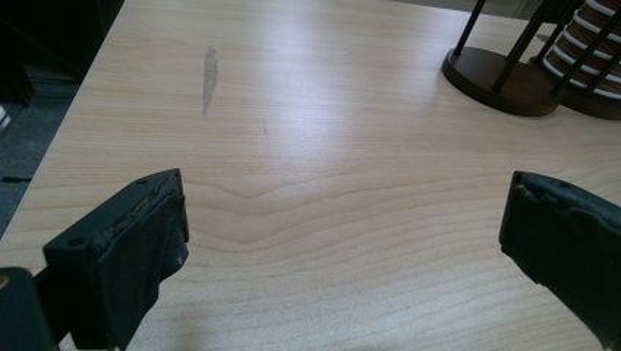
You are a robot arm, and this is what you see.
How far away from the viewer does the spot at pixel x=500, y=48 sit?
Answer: About 38.9 cm
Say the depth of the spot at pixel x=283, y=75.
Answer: About 24.3 cm
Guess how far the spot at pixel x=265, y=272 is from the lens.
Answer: About 12.9 cm
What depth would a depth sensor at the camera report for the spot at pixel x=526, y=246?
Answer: About 8.2 cm
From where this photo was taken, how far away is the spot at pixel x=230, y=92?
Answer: About 21.4 cm
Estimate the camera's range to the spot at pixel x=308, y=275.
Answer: About 13.1 cm
